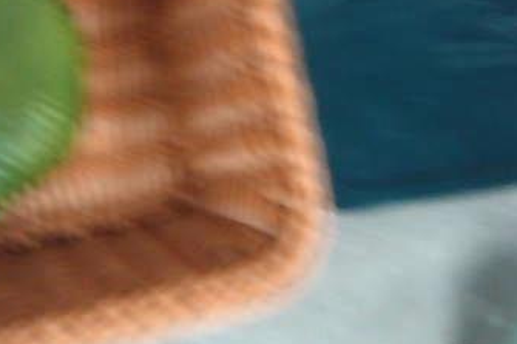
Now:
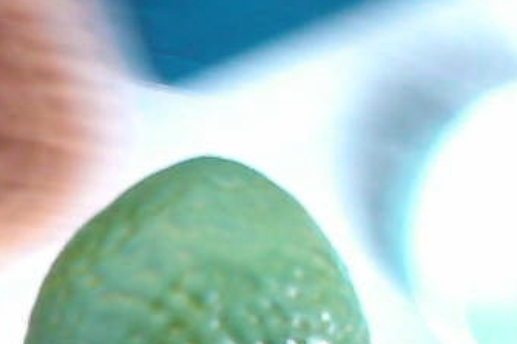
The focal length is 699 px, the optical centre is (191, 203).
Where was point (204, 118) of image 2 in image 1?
[351, 241]
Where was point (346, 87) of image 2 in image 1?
[462, 248]
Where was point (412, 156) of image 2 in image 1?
[501, 321]
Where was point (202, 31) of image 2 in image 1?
[367, 172]
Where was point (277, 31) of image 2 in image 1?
[421, 188]
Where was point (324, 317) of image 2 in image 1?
moved
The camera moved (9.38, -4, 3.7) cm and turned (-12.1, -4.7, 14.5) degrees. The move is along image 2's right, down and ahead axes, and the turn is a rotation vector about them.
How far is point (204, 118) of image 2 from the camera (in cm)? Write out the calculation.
Same point in image 1: (351, 241)
Lens distortion: small
Corrected for the turn = (351, 241) rotated by (12.1, 4.7, -14.5) degrees = (401, 42)
Shift in x = 401 - 204 = 197 px
Pixels from centre = 401 - 191 = 210 px
Depth = (focal length · move right - pixels from centre · move ahead) / shift = (699 · 9.38 - 210 · 3.7) / 197 = (6556.62 - 777) / 197 = 5779.62 / 197 = 29.3 cm
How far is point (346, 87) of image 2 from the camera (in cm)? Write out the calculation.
Same point in image 1: (462, 248)
Lens distortion: small
Corrected for the turn = (462, 248) rotated by (12.1, 4.7, -14.5) degrees = (520, 19)
Shift in x = 520 - 346 = 174 px
Pixels from centre = 520 - 191 = 329 px
Depth = (focal length · move right - pixels from centre · move ahead) / shift = (699 · 9.38 - 329 · 3.7) / 174 = (6556.62 - 1217.3) / 174 = 5339.32 / 174 = 30.7 cm
